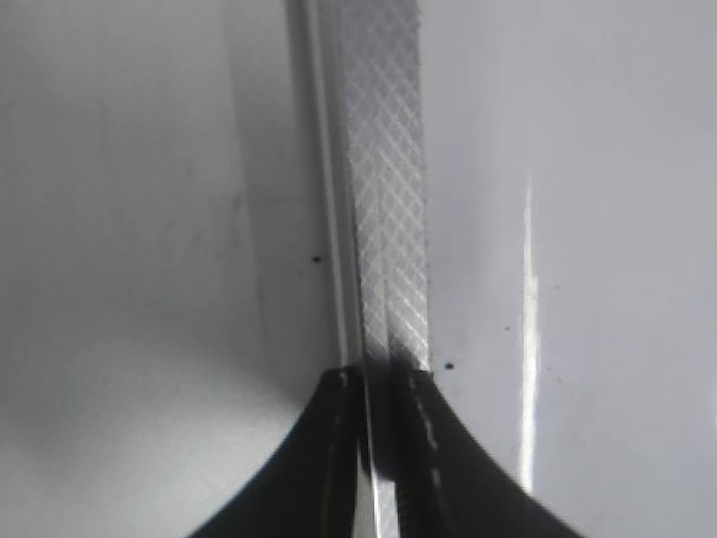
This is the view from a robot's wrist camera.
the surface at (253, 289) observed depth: 4.4 inches.
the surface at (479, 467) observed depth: 3.3 inches.
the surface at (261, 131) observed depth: 4.1 inches.
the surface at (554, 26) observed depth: 4.5 inches.
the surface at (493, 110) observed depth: 4.5 inches.
